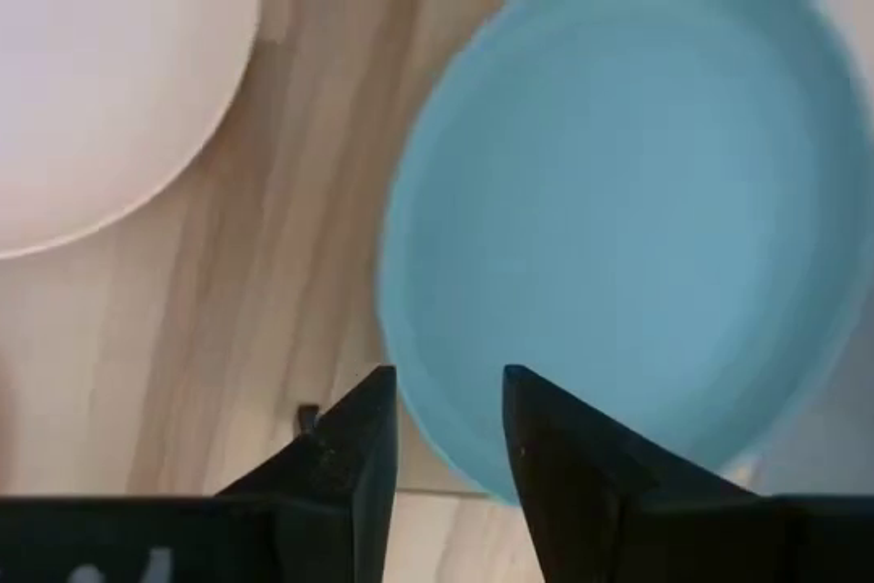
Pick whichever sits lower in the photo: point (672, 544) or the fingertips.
Point (672, 544)
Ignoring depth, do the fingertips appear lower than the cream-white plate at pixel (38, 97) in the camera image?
Yes
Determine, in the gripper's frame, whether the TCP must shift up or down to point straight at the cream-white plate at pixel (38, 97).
Up
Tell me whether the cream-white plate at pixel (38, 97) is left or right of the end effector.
Left
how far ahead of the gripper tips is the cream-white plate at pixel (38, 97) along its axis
~8 centimeters
